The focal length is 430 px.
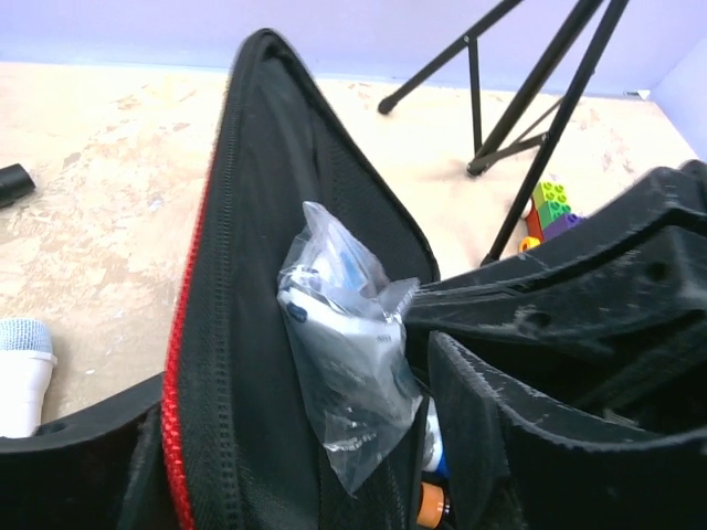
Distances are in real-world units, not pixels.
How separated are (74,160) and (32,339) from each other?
20.9 cm

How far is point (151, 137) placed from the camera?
0.47 m

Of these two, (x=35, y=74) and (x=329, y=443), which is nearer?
(x=329, y=443)

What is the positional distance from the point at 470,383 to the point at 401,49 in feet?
2.02

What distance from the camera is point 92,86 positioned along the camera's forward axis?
48.1 cm

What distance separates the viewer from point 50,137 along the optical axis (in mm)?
433

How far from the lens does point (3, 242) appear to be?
0.37 m

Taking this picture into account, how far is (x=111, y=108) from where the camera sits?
47.1 cm

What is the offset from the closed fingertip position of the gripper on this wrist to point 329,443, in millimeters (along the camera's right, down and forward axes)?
(-3, 37, 2)

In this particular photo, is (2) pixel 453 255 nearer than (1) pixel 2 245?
No

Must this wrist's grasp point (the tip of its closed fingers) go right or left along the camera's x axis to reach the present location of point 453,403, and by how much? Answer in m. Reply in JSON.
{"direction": "right", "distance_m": 0.033}

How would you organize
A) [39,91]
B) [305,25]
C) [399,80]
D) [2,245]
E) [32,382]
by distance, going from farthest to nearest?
[399,80]
[305,25]
[39,91]
[2,245]
[32,382]

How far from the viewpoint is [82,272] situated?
374mm

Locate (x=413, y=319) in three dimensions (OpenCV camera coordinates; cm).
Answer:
(1.8, 1.8, 15.0)

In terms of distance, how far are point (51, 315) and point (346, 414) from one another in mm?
319

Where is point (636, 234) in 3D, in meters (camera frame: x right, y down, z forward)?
(0.072, -0.009, 0.112)

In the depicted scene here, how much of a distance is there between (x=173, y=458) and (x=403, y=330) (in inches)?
3.53

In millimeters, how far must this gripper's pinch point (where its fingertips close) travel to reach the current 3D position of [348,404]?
23

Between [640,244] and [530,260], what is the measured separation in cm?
3.2

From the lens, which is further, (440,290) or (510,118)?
(510,118)

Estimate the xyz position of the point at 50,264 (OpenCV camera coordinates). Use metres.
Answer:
(-0.270, -0.003, 0.370)

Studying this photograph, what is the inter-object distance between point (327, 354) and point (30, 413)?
0.879ft

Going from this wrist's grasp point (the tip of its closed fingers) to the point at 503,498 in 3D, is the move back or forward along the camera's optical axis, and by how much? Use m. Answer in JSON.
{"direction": "back", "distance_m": 0.069}

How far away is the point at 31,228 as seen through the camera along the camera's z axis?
1.252ft

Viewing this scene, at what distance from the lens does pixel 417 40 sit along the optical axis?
0.60m

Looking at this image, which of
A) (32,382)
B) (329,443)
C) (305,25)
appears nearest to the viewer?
(329,443)

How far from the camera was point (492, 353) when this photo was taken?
137 mm
